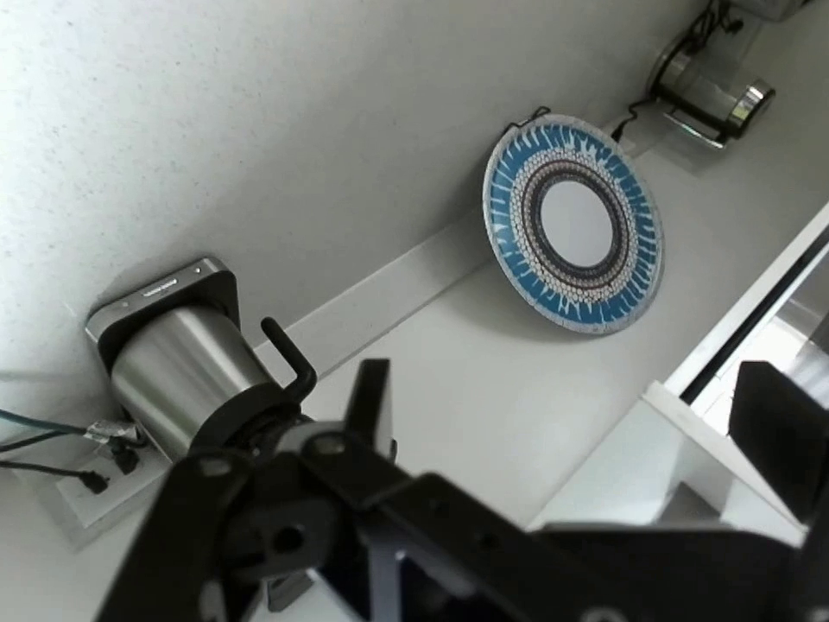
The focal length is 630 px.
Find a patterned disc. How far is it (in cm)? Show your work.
Location: (573, 225)
Edge pixels: (524, 125), (622, 328)
Span in pixels = √((622 − 524)² + (328 − 125)²) = 225 px
True span ≈ 41.3 cm
Depth = focal length × true span ÷ span in pixels = 630 × 41.3 ÷ 225 = 115.6 cm
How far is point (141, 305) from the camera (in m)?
0.699
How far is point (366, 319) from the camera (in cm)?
107.1
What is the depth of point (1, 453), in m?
0.732
